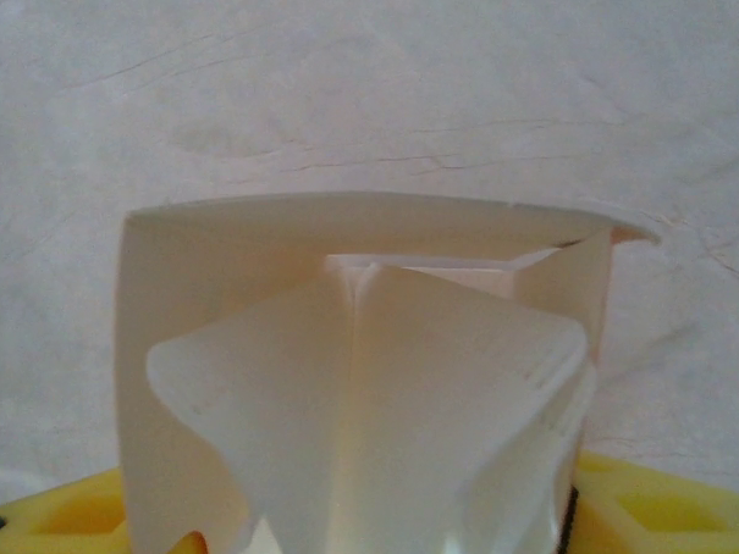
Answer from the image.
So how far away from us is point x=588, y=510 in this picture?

6.6 cm

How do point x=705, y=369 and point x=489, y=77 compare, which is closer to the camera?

point x=705, y=369

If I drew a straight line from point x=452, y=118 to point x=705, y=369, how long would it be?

11.1 cm

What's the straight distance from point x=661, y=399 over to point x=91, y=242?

21.6 cm

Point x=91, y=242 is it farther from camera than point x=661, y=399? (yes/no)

yes

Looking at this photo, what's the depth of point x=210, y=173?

18.5 cm

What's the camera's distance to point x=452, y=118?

16.5 cm

